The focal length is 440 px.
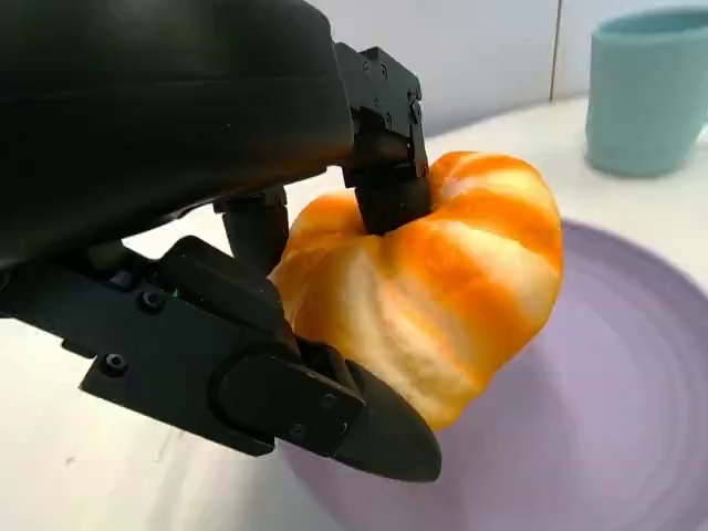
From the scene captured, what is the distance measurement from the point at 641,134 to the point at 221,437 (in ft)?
1.09

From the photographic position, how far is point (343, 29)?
401 millimetres

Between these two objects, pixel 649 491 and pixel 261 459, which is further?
pixel 261 459

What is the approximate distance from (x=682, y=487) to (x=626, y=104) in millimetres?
243

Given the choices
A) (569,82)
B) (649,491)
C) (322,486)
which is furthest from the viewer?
(569,82)

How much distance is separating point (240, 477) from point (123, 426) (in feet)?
0.27

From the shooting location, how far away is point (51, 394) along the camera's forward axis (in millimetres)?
262

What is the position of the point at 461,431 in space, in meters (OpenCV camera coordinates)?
(0.044, 0.071, 0.187)

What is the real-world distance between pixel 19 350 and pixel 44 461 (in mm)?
118

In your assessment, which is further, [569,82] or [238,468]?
[569,82]

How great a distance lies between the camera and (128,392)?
78 millimetres

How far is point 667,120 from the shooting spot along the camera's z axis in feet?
0.94

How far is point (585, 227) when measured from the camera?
0.24 m

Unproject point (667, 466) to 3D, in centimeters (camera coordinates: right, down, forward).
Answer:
(11.2, 7.3, 15.7)

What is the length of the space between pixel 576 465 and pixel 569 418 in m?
0.02

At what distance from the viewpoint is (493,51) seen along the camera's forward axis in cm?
42.0

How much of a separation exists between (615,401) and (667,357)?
3.2 centimetres

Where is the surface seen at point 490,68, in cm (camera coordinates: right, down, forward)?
(13.0, -19.9, 43.2)

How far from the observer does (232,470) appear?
199 millimetres

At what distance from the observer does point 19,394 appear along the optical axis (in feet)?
0.88

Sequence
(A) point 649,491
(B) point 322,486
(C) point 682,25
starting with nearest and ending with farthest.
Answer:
(A) point 649,491 → (B) point 322,486 → (C) point 682,25

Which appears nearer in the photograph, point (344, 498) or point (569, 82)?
point (344, 498)

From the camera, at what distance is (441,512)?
163mm
